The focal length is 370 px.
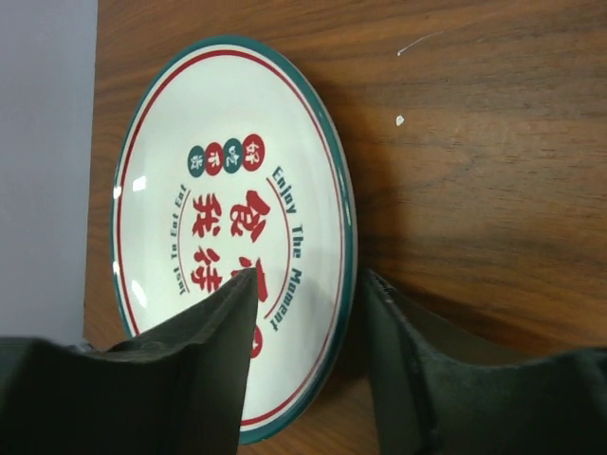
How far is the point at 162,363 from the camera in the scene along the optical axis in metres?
0.059

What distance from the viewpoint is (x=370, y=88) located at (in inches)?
5.59

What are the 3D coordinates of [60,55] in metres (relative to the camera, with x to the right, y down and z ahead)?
(-0.221, -0.157, 0.324)

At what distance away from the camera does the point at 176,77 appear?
0.667 feet

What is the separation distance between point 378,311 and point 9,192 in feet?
1.183

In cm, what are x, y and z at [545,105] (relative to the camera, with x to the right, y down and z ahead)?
(6.7, -3.7, 10.6)

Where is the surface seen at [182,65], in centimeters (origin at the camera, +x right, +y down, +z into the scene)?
(-6.9, -9.0, 19.8)

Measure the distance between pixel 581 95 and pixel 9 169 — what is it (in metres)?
0.403

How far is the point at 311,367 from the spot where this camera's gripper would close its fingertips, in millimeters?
36

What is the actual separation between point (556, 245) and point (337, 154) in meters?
0.075

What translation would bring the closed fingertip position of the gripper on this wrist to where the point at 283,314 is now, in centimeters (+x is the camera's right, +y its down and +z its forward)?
(-1.1, 1.8, 1.7)

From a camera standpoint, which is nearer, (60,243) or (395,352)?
(395,352)

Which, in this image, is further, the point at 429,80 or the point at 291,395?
the point at 291,395

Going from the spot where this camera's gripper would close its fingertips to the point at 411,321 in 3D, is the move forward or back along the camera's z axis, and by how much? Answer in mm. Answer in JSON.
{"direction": "back", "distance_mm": 57}

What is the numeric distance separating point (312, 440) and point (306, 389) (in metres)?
0.032

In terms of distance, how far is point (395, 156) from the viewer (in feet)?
0.448

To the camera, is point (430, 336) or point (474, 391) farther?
point (430, 336)

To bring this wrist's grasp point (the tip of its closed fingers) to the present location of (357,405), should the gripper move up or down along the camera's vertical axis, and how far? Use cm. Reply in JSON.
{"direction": "down", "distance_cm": 5.1}

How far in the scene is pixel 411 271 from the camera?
0.439ft

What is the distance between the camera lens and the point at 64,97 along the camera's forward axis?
1.092 ft

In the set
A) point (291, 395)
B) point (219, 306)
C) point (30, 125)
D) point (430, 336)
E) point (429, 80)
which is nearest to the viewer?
point (430, 336)

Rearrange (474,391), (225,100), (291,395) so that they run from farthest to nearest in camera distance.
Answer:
(225,100) → (291,395) → (474,391)

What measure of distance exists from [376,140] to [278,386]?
0.113 m

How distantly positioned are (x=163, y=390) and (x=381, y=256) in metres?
0.098

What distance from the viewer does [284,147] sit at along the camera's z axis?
0.526 feet

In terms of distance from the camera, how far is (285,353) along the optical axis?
6.46 inches

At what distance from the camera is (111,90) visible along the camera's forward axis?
0.287 metres
